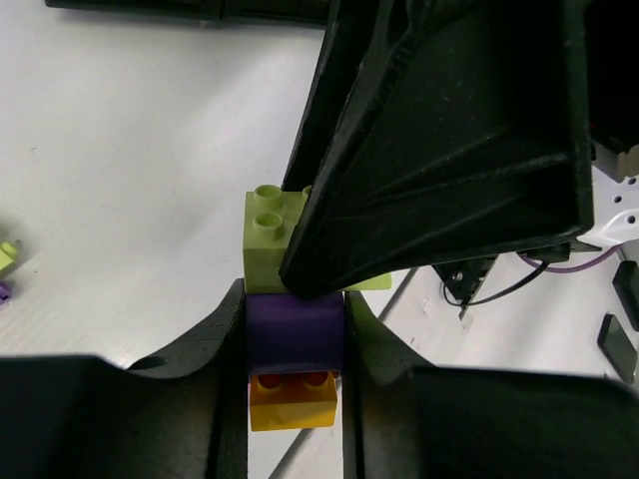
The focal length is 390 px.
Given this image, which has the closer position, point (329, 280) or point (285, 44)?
point (329, 280)

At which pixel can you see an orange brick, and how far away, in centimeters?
(293,397), 4.5 centimeters

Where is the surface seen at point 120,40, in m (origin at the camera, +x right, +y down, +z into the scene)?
(-0.154, -0.157, 0.301)

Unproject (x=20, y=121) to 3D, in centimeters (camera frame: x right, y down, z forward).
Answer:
(-20.3, -8.3, 26.4)

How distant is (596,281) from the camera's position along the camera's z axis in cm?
73.5

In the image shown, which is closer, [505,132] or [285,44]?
[505,132]

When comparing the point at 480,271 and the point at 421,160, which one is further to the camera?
the point at 480,271

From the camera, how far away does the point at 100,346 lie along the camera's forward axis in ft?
0.932

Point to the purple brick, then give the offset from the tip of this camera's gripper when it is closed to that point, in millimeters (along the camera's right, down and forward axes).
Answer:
(295, 329), offset (0, 4, -53)

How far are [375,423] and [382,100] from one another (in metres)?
0.062

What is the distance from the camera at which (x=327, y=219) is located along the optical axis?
98mm

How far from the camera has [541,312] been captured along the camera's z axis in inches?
24.63

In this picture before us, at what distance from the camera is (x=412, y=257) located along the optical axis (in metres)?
0.099

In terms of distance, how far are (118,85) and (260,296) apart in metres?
0.263

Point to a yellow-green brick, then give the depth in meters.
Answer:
[268, 239], 0.109 meters

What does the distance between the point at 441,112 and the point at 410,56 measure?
1.5 cm

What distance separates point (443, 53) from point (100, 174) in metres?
0.286

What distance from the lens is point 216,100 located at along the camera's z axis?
34.1cm

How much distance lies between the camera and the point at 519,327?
1.943 ft

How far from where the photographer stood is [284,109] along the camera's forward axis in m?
0.378
